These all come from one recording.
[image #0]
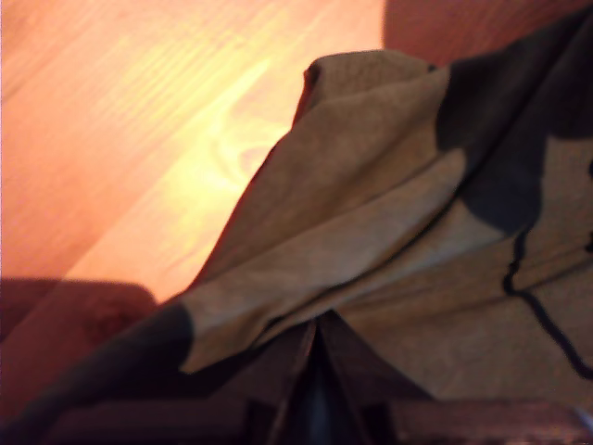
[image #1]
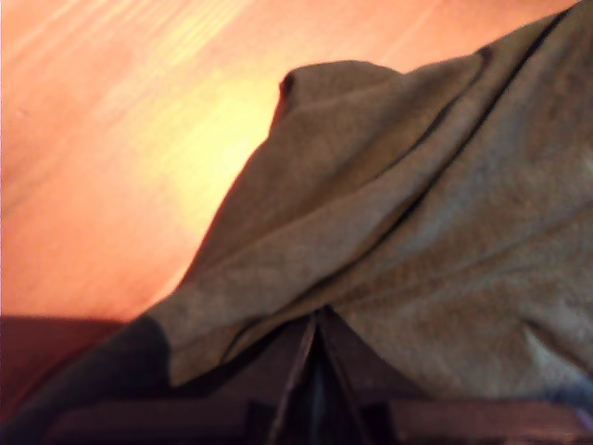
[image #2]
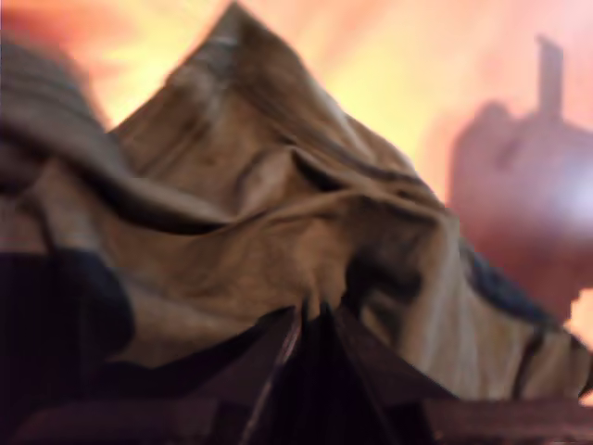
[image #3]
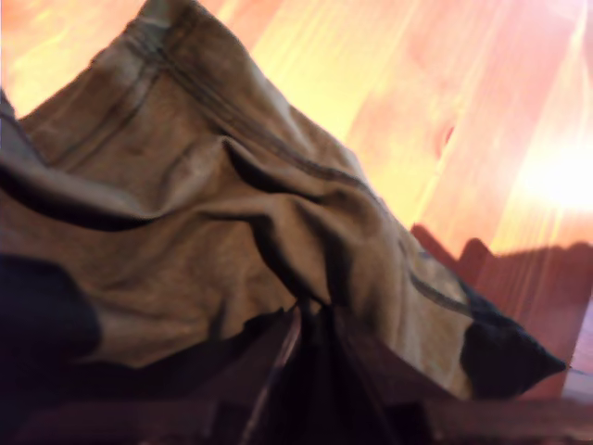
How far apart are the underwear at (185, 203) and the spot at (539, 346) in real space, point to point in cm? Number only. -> 14.9
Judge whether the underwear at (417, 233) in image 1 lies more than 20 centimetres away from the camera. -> Nope
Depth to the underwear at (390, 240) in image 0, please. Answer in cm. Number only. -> 13.6
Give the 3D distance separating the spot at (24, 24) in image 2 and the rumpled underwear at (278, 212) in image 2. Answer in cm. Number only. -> 9.0
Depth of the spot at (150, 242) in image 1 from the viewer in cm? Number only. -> 13.0
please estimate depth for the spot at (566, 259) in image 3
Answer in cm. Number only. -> 22.8
